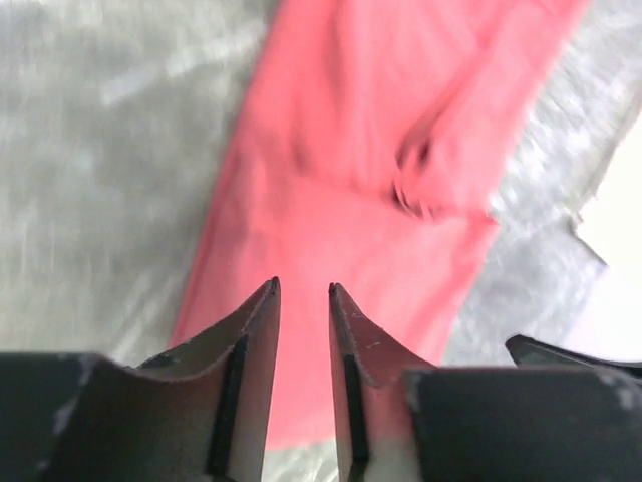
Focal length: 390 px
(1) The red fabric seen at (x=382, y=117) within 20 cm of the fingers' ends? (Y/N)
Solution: Y.
